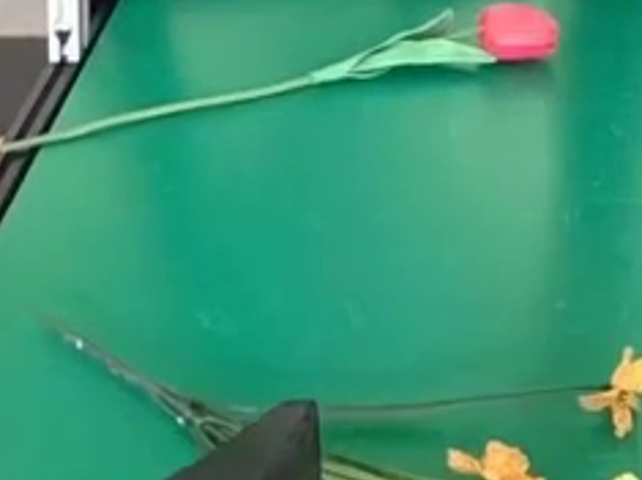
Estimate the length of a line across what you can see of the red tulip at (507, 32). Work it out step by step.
Physical size ≈ 4.8 cm
Edges: (479, 32), (558, 32)
Size in the image = 558 - 479 = 79 px
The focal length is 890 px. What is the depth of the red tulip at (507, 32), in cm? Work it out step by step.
Distance = focal length · physical size / size in the image = 890 · 4.8 / 79 = 54.1 cm
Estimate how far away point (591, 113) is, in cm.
50.2
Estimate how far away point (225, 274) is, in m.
0.423
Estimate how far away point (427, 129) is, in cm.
49.8
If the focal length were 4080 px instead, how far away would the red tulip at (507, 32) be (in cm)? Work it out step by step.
Distance = focal length · physical size / size in the image = 4080 · 4.8 / 79 = 247.9 cm
